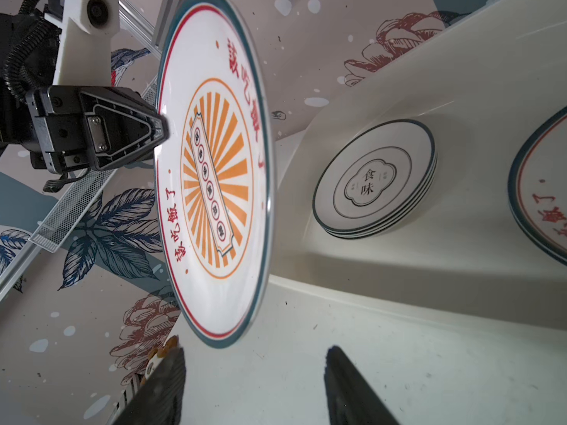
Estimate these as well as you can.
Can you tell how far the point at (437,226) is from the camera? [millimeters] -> Roughly 309 mm.
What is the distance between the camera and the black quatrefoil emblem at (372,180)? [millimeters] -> Roughly 385 mm.
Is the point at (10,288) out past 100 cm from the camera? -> No.
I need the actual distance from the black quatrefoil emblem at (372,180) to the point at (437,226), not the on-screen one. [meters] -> Roughly 0.105 m.
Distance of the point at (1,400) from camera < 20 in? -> Yes.
